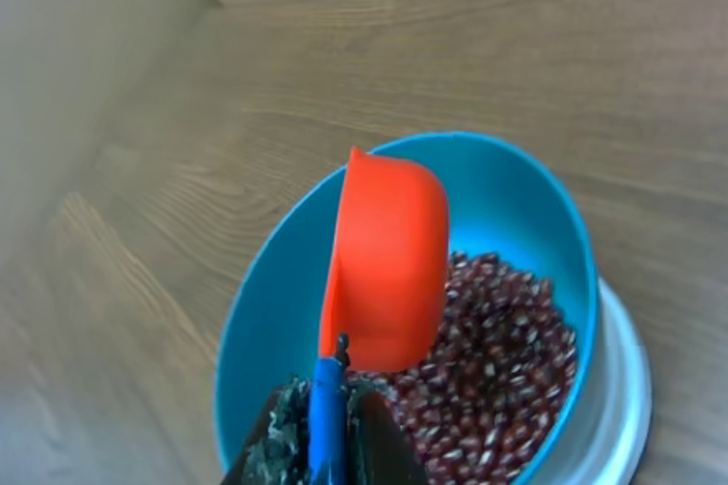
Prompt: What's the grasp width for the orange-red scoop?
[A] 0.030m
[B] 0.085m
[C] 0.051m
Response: A

